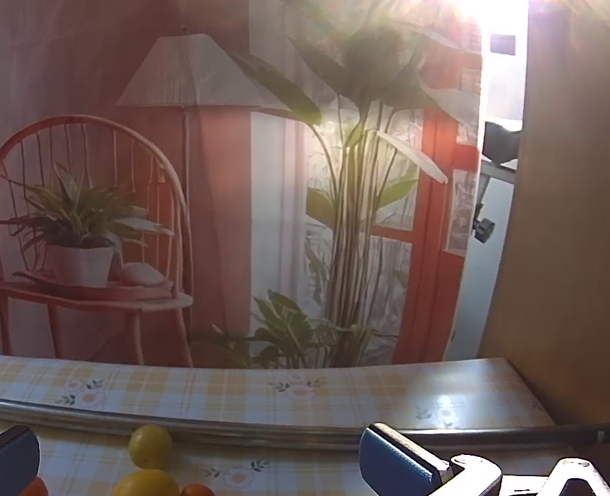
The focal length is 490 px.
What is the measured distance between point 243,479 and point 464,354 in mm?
612

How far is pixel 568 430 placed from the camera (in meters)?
0.524

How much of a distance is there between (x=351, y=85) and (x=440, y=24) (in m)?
0.187

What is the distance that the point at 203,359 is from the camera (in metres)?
0.960

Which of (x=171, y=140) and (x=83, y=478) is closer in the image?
(x=83, y=478)

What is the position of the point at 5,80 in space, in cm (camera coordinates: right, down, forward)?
(-52.1, -32.7, 74.9)

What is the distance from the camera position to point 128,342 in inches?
37.11

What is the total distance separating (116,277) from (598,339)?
830 millimetres

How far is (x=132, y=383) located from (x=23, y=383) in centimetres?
15.6

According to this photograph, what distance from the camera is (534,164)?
639mm

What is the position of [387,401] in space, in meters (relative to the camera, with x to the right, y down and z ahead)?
(0.110, 0.192, 0.611)

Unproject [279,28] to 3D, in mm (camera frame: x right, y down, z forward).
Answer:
(-25, -351, 739)

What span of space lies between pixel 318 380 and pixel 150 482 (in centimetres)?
30.3

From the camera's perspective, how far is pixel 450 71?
0.759 metres

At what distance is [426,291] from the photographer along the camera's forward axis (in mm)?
887

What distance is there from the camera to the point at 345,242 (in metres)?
0.866

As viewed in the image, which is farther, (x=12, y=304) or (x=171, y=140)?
(x=12, y=304)

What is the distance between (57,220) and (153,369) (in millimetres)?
400

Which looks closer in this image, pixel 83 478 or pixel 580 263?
pixel 83 478

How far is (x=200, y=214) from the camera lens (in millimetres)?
856

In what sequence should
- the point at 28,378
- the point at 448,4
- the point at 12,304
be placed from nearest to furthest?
the point at 28,378 → the point at 448,4 → the point at 12,304

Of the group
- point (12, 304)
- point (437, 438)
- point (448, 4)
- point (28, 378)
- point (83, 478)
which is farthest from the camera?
point (12, 304)

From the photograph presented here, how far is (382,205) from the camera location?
0.841 meters
